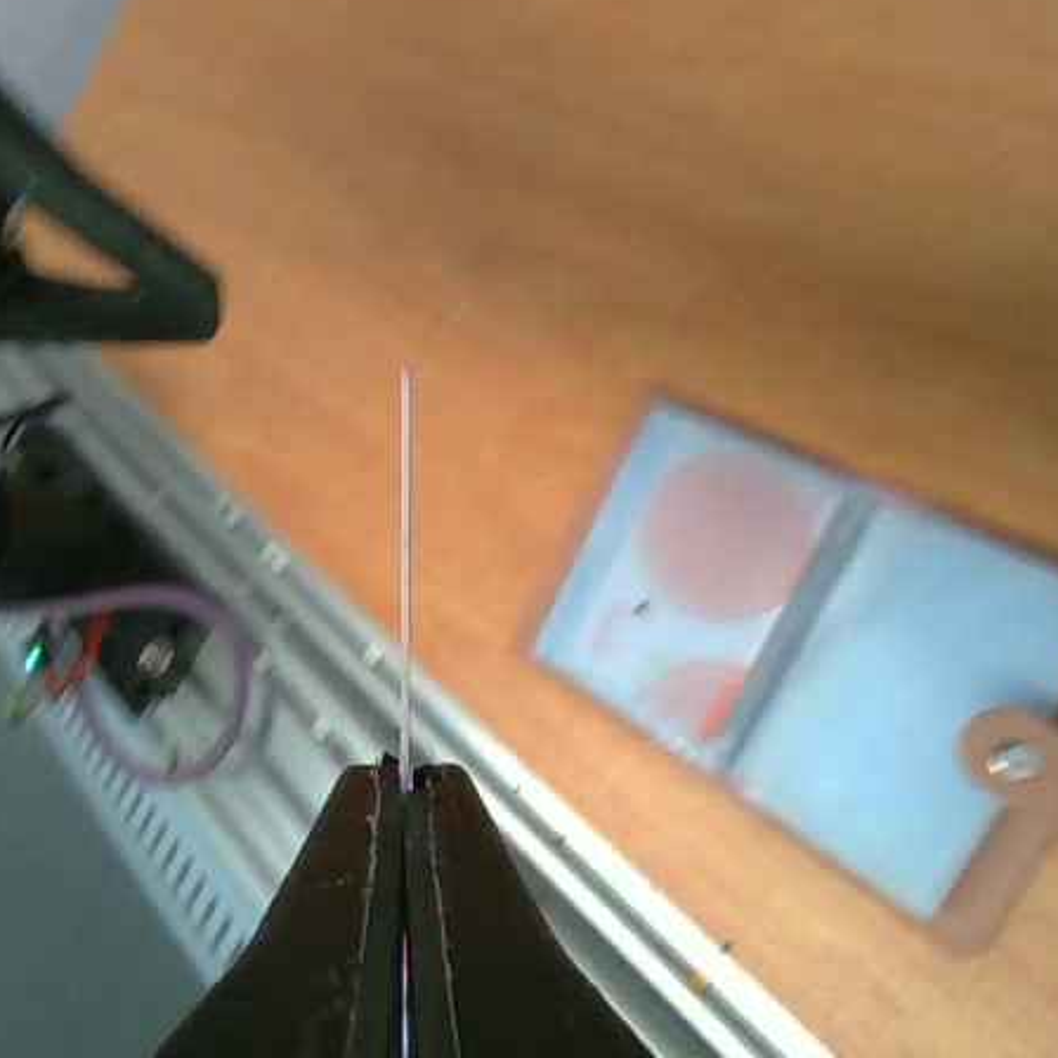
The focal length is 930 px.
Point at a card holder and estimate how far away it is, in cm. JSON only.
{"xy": [900, 681], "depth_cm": 25.0}
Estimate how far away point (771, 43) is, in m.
0.316
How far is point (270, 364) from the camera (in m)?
0.438
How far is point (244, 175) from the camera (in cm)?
47.6
